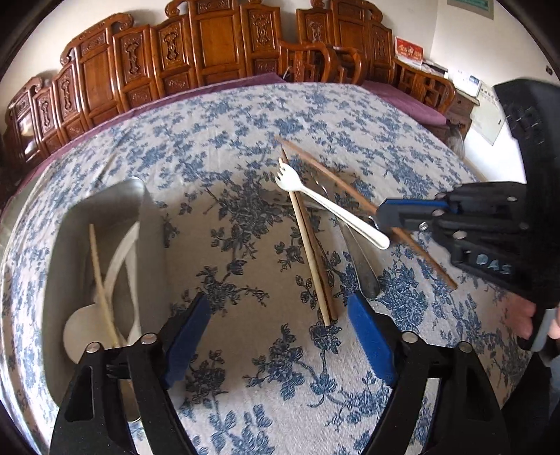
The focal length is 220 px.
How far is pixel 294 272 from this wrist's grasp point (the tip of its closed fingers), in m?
0.050

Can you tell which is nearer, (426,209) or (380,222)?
(426,209)

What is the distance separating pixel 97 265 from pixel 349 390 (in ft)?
0.787

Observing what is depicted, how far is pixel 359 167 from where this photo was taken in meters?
0.265

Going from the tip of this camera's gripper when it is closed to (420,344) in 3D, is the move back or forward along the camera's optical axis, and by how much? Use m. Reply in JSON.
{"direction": "back", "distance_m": 0.069}

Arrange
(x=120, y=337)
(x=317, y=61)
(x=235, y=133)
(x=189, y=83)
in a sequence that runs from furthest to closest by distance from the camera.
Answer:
(x=189, y=83), (x=317, y=61), (x=235, y=133), (x=120, y=337)

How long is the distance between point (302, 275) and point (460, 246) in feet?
0.405

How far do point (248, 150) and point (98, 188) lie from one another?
0.254m

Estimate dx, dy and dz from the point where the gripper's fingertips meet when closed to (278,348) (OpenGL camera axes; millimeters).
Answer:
(-1, -46, -12)

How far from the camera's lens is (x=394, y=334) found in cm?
7.0

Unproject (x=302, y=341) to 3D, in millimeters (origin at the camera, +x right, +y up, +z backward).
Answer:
(17, -76, -146)

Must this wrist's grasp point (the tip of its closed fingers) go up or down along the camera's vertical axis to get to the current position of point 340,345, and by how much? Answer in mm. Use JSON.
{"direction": "down", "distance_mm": 46}

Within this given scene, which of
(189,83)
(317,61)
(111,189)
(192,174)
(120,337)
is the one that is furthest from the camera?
(189,83)

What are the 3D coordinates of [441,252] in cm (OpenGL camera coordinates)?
(17.9, -1.6, -18.9)

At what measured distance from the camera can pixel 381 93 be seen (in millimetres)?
782

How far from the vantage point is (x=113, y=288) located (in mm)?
160

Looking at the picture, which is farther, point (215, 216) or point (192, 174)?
point (192, 174)

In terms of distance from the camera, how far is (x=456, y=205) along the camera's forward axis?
11.1cm

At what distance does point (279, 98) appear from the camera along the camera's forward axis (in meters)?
0.412

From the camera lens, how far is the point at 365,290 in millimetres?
166

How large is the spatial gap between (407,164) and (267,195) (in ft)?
0.755

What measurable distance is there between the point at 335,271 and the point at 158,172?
262 millimetres

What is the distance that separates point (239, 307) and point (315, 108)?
1.326 feet

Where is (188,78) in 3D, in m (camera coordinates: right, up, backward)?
(-0.475, 0.832, -0.818)

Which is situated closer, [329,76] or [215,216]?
[215,216]

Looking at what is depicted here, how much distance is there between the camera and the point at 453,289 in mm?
164

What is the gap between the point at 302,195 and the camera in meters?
0.226
